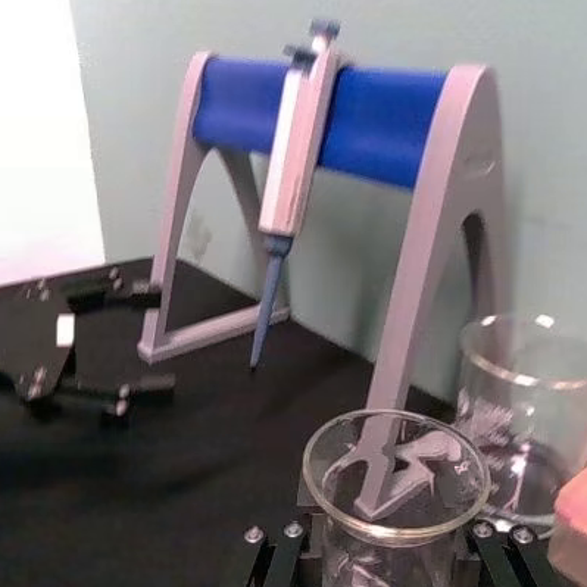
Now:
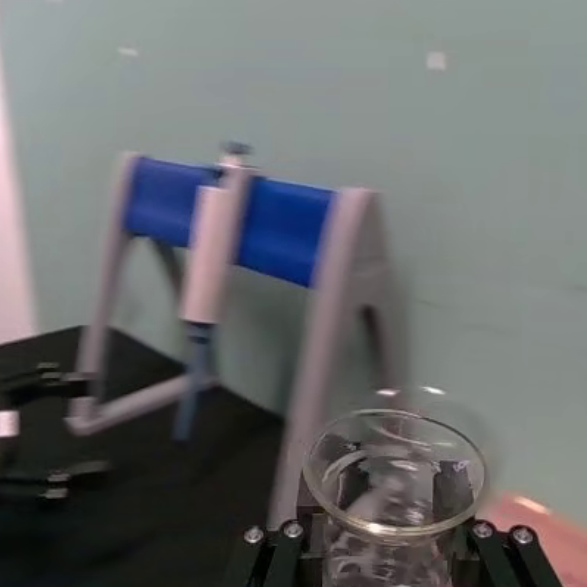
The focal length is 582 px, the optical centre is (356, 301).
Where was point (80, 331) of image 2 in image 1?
[149, 261]
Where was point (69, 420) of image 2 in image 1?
[137, 344]
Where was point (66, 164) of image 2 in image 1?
[136, 85]
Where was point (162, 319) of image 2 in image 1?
[234, 249]
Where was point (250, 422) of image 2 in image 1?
[325, 356]
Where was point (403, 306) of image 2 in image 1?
[508, 224]
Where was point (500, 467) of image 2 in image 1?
out of view
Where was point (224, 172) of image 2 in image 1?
[309, 57]
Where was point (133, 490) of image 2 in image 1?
[202, 418]
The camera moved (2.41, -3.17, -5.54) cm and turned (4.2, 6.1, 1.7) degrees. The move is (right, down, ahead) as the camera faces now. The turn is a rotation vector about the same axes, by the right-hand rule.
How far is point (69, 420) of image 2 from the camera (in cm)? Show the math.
Match in image 1: (137, 344)
Lens distortion: small
Corrected for the turn = (137, 344) rotated by (-4.2, -6.1, -1.7) degrees = (63, 398)
Parallax in y = 398 - 420 = -22 px
Pixels from centre = 398 - 301 = 97 px
Depth = (focal length * move down - pixels from centre * move ahead) / parallax = (582 * (-3.17) - 97 * (-5.54)) / (-22) = (-1844.94 - (-537.38)) / (-22) = -1307.56 / (-22) = 59.4 cm
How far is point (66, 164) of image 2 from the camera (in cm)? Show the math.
Match in image 1: (136, 85)
Lens distortion: small
Corrected for the turn = (136, 85) rotated by (-4.2, -6.1, -1.7) degrees = (62, 131)
Parallax in y = 131 - 164 = -33 px
Pixels from centre = 131 - 301 = -170 px
Depth = (focal length * move down - pixels from centre * move ahead) / parallax = (582 * (-3.17) - (-170) * (-5.54)) / (-33) = (-1844.94 - 941.8) / (-33) = -2786.74 / (-33) = 84.4 cm
